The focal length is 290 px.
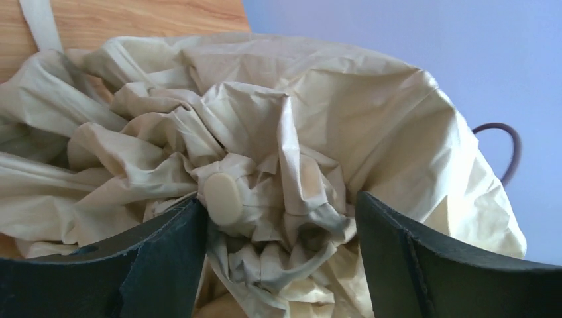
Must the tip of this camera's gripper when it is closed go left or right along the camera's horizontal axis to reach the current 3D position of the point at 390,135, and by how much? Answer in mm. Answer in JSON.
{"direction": "right", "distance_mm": 55}

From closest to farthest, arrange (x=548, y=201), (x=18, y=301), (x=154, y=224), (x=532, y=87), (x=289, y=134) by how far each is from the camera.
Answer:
(x=18, y=301), (x=154, y=224), (x=289, y=134), (x=532, y=87), (x=548, y=201)

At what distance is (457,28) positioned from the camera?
60.2 cm

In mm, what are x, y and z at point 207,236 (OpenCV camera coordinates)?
(-37, 35, 134)

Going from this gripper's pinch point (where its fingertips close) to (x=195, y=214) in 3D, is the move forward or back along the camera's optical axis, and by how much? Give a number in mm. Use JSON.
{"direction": "back", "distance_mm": 32}

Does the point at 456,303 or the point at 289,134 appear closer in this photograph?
the point at 456,303

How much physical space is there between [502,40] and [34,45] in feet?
2.527

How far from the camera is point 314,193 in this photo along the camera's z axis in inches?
4.89

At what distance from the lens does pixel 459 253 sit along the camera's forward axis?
7.4 cm

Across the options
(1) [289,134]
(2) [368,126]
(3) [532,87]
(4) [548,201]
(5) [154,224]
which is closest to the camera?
(5) [154,224]

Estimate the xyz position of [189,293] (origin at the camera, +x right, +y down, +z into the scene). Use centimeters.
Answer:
(-3.8, 5.2, 11.1)

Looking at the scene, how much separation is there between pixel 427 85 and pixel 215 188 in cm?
10.9

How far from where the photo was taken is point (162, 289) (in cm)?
8.7

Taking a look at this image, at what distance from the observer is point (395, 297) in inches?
3.69

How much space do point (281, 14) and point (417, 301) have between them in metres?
0.796

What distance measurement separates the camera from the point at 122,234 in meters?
0.088

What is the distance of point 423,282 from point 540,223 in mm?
787

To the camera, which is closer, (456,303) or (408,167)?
(456,303)

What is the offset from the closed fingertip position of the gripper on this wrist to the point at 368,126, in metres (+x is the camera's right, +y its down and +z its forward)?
(0.045, -0.036, 0.002)

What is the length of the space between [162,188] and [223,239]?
0.039 meters

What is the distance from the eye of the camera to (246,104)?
0.143 m

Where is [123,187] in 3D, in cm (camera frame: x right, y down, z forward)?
(-7.7, 1.2, 13.5)

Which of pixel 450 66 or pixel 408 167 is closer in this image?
pixel 408 167

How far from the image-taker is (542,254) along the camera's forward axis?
0.657 meters

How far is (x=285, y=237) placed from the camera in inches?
5.23

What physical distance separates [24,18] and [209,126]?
1.080 ft

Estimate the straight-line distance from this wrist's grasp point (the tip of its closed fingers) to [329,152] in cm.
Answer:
3.7
